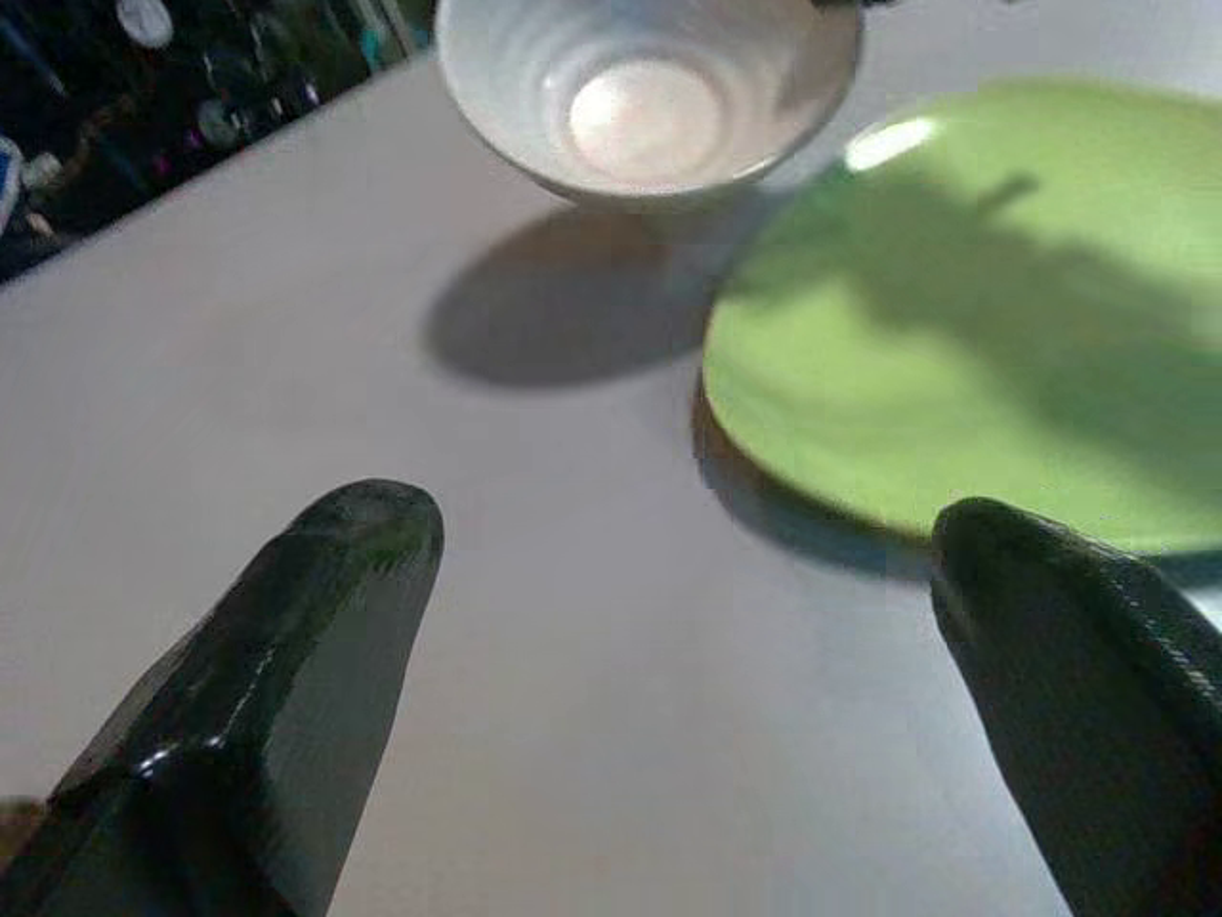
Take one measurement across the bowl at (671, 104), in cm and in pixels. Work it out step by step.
True size ≈ 13.8 cm
Edges: (457, 104), (837, 104)
Size in the image = 837 - 457 = 380 px
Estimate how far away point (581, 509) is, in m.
0.253
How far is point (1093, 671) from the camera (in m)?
0.069
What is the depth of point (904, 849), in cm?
16.3
